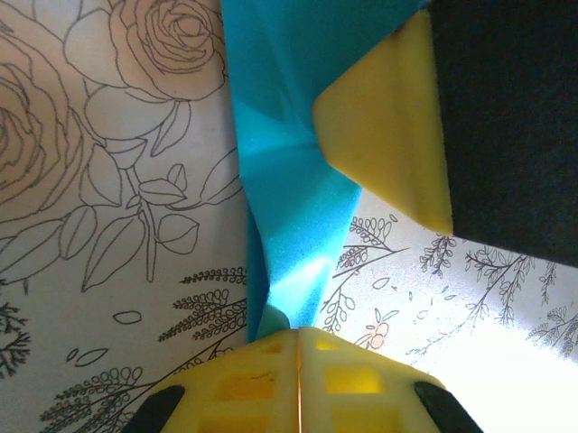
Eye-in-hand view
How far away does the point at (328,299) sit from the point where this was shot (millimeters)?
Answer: About 100mm.
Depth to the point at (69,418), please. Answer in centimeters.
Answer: 7.2cm.
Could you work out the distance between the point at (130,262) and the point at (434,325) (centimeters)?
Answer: Looks like 10.1cm.
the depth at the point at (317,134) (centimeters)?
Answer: 8.5cm, roughly.
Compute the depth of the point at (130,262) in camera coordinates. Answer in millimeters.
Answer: Depth: 74mm.
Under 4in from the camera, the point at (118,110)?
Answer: Yes
